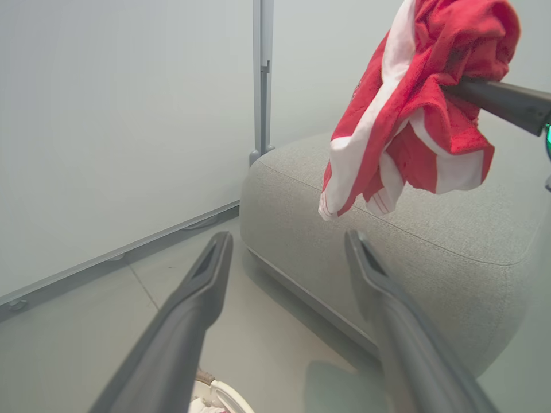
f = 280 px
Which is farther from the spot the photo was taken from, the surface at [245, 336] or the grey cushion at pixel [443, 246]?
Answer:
the surface at [245, 336]
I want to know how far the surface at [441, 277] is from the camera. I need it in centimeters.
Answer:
approx. 35.7 centimeters
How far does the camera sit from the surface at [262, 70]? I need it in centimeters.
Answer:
approx. 83.2 centimeters
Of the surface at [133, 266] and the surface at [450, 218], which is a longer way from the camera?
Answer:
the surface at [133, 266]
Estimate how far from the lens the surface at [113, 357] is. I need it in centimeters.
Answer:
approx. 57.5 centimeters
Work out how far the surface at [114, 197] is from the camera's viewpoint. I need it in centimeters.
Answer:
approx. 68.8 centimeters
